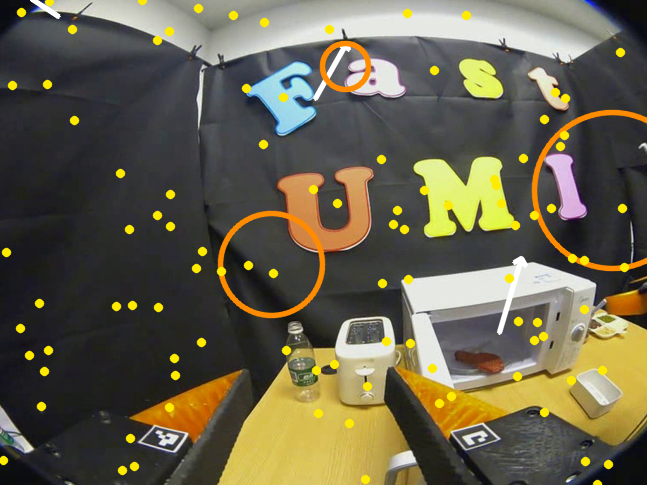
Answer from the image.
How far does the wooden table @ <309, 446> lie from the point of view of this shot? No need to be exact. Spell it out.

Thirty-five centimetres

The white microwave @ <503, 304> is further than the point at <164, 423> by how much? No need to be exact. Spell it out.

Thirty-three centimetres

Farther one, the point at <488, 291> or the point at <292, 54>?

The point at <292, 54>

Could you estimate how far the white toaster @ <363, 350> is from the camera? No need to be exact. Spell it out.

Forty-seven centimetres

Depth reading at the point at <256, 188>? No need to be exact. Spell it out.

Eighty-five centimetres

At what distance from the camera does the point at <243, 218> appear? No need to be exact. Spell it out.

Eighty-four centimetres

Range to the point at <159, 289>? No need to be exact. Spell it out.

Sixty-four centimetres

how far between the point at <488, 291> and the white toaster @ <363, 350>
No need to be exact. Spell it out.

Twenty-eight centimetres

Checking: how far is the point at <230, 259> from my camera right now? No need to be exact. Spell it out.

Eighty-five centimetres

